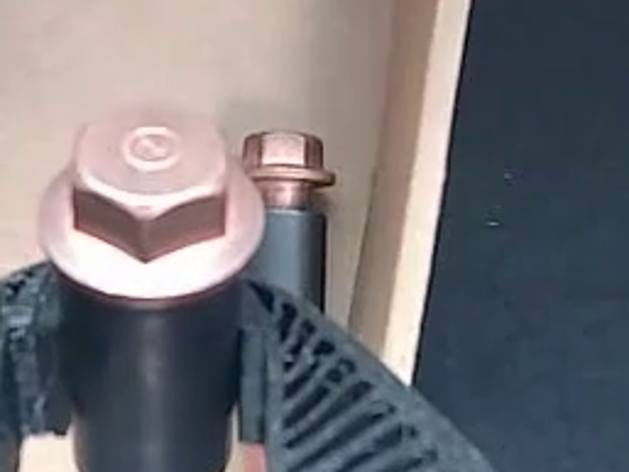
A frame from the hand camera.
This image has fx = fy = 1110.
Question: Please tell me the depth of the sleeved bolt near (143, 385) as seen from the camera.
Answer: 120 mm

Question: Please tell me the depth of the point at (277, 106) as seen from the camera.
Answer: 239 mm

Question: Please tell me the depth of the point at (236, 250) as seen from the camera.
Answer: 114 mm

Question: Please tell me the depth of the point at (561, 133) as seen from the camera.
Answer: 251 mm

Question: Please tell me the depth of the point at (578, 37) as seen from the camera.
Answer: 253 mm

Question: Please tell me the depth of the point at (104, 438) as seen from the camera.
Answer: 127 mm

